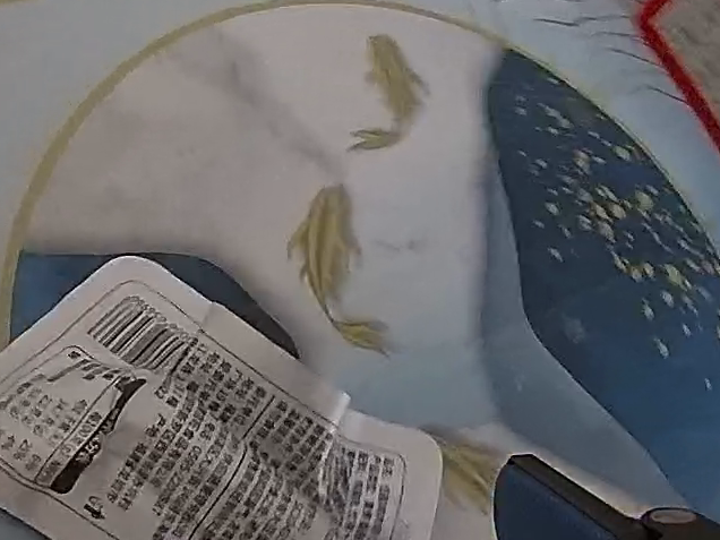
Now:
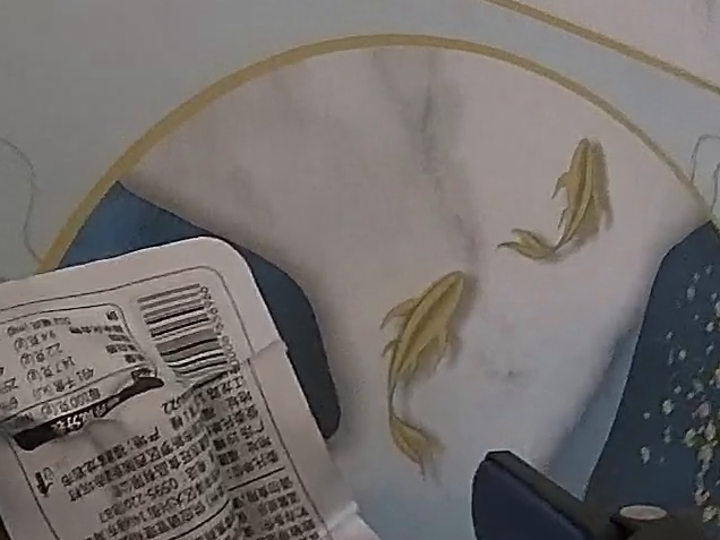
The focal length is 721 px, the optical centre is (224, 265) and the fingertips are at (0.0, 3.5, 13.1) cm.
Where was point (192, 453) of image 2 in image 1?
[198, 420]
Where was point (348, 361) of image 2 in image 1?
[276, 298]
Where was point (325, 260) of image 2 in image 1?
[216, 231]
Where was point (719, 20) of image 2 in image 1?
out of view
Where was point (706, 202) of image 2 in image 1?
[498, 35]
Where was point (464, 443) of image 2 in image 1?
[401, 313]
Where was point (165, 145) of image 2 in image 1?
[43, 204]
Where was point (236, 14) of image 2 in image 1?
[45, 77]
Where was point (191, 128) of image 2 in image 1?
[56, 181]
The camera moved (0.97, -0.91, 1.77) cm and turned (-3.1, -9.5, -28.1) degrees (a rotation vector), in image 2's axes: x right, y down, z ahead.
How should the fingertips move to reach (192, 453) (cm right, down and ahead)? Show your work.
Match in image 1: (198, 420)
Lens distortion: small
Corrected for the turn = (198, 420) rotated by (3.1, 9.5, 28.1) degrees = (253, 379)
Parallax in y = 379 - 453 = -74 px
Pixels from centre = 379 - 265 = 114 px
Depth = (focal length · move down - pixels from centre · move ahead) / parallax = (721 · (-0.91) - 114 · 1.77) / (-74) = (-656.11 - 201.78) / (-74) = -857.89 / (-74) = 11.6 cm
Right of the camera = (x - centre x) · depth / focal length = (192 - 224) · 11.6 / 721 = -0.5 cm
Down from the camera = (y - centre y) · depth / focal length = (453 - 265) · 11.6 / 721 = 3.0 cm
Offset = (right, down, depth) - fingertips = (-0.5, 3.0, 11.6) - (0.0, 3.5, 13.1) = (-0.5, -0.5, -1.5) cm
Would the fingertips close on that exact spot? yes
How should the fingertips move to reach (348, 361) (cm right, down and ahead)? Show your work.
Match in image 1: (276, 298)
Lens distortion: small
Corrected for the turn = (276, 298) rotated by (3.1, 9.5, 28.1) degrees = (381, 311)
Parallax in y = 311 - 361 = -50 px
Pixels from centre = 311 - 265 = 46 px
Depth = (focal length · move down - pixels from centre · move ahead) / parallax = (721 · (-0.91) - 46 · 1.77) / (-50) = (-656.11 - 81.42) / (-50) = -737.53 / (-50) = 14.8 cm
Right of the camera = (x - centre x) · depth / focal length = (348 - 224) · 14.8 / 721 = 2.5 cm
Down from the camera = (y - centre y) · depth / focal length = (361 - 265) · 14.8 / 721 = 2.0 cm
Offset = (right, down, depth) - fingertips = (2.5, 2.0, 14.8) - (0.0, 3.5, 13.1) = (2.5, -1.5, 1.7) cm
Would the fingertips close on that exact spot? no
